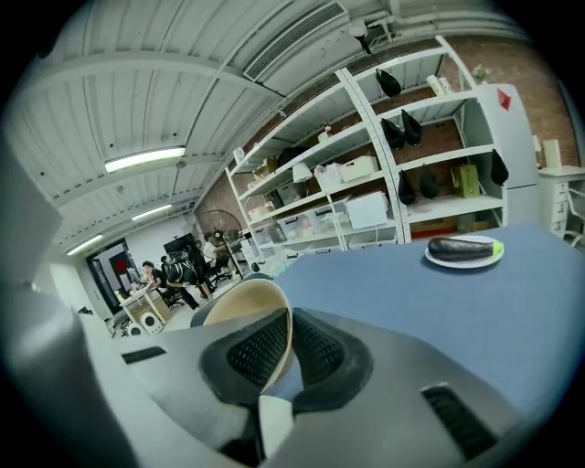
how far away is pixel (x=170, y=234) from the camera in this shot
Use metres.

Depth: 3.961 m.

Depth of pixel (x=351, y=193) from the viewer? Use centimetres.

That's 158.5 cm.

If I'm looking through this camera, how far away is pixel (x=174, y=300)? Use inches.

Looks like 97.9 in.

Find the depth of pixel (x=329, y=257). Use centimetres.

Depth: 43.8 cm.

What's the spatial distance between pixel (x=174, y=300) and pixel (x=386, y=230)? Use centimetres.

Best guess: 416.0 cm.

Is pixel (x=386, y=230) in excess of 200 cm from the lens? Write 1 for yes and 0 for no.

0

